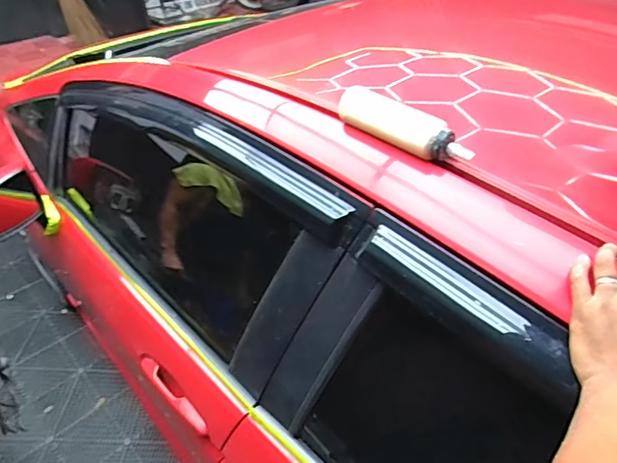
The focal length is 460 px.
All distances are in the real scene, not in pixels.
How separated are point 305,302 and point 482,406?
283mm

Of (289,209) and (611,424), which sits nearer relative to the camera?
(611,424)

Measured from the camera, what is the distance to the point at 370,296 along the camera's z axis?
0.601 metres

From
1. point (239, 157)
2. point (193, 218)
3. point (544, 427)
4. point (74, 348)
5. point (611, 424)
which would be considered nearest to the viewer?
point (611, 424)

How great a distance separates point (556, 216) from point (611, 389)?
0.230 metres

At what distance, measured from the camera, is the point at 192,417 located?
96.5cm

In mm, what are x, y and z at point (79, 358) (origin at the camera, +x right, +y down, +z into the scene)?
(-992, 554, 2099)

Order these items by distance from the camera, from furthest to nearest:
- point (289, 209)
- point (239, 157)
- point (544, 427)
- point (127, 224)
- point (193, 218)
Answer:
point (127, 224)
point (193, 218)
point (239, 157)
point (289, 209)
point (544, 427)

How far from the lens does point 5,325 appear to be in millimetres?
2165

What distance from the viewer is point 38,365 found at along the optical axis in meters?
2.069

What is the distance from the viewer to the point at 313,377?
71.1cm

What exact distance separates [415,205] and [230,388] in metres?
0.477

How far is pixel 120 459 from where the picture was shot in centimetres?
175.0

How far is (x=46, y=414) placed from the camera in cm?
191.6

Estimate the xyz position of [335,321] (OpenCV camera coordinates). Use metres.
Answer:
(0.040, 0.129, 0.659)

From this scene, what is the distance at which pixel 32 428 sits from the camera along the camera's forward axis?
1.863m

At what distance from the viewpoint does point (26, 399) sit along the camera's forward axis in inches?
77.09

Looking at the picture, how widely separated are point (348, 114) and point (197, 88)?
45.04 inches

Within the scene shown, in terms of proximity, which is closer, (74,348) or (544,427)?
(544,427)

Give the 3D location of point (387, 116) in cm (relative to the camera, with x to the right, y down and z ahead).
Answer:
(10.9, -15.8, 62.2)

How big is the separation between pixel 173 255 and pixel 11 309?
4.344ft

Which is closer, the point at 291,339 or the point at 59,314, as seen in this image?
the point at 291,339

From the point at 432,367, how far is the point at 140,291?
0.728 m
